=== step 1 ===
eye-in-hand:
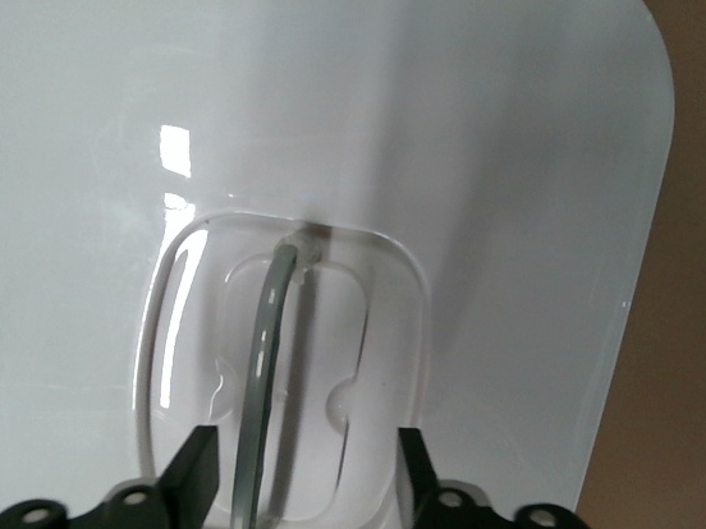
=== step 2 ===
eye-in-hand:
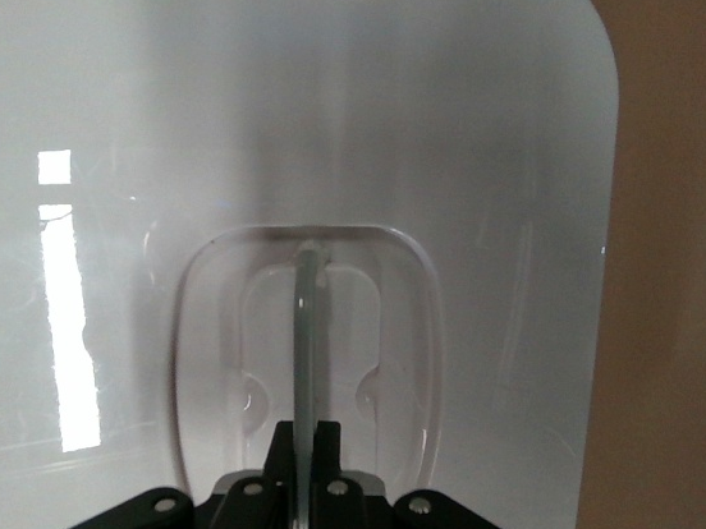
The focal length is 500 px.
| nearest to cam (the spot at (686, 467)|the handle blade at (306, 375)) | the handle blade at (306, 375) |
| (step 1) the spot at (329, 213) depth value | 21.7 cm |
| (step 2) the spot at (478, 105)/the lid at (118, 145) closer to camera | the lid at (118, 145) |
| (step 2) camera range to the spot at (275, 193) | 22.0 cm |
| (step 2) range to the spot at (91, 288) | 20.9 cm |
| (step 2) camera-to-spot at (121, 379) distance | 21.6 cm |
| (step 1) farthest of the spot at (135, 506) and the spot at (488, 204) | the spot at (488, 204) |
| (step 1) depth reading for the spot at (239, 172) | 21.4 cm |
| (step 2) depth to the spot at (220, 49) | 20.6 cm |
